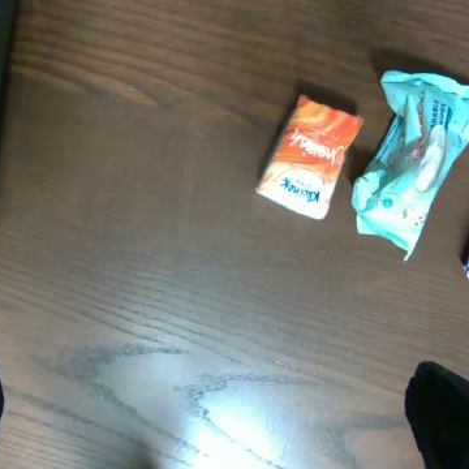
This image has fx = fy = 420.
To remove the teal wrapper packet @ 438,106 from the shot by discarding one half, right or left, which half goes?
Right.
If the little orange packet @ 322,129 were slid straight up to the top edge of the photo, would it still be in the left half?
No.
Sweeping the teal wrapper packet @ 438,106 away from the little orange packet @ 322,129 means moving it which way in the image, right or left?
Right.
